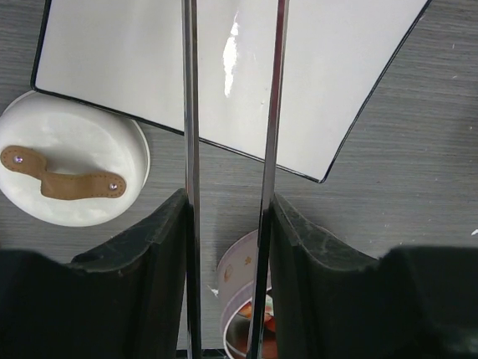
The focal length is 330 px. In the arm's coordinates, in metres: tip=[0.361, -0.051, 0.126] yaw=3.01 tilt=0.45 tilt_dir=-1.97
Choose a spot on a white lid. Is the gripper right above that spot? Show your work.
White lid: at (82, 139)
Going straight down, the gripper lands at: (211, 127)
Error right in the image ≈ -0.087 m
Error up in the image ≈ -0.003 m
Image right, in the arm's axes = (cos(yaw), sin(yaw)) = (cos(3.01), sin(3.01)) = (-0.991, 0.131)
Image up, in the arm's axes = (-sin(yaw), cos(yaw)) = (-0.131, -0.991)
Move = error right × image right + error up × image up = -0.087 × (-0.991, 0.131) + (-0.003) × (-0.131, -0.991) = (0.087, -0.008) m
Target = tip + move = (0.361, -0.051) + (0.087, -0.008) = (0.448, -0.059) m
Length of the move = √(0.087² + (-0.008)²) = 0.087 m
Lined up (within 0.02 m)? 0.087 ≥ 0.02, so no
